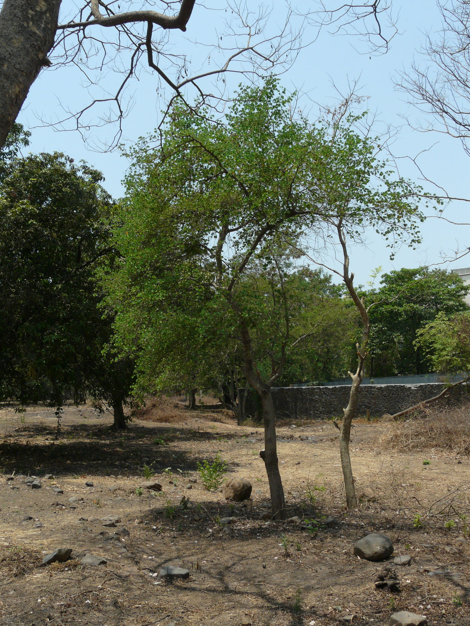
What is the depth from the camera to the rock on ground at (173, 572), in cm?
458.6
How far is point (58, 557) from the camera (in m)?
4.805
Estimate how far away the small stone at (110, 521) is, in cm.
667.0
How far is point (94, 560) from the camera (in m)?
4.820
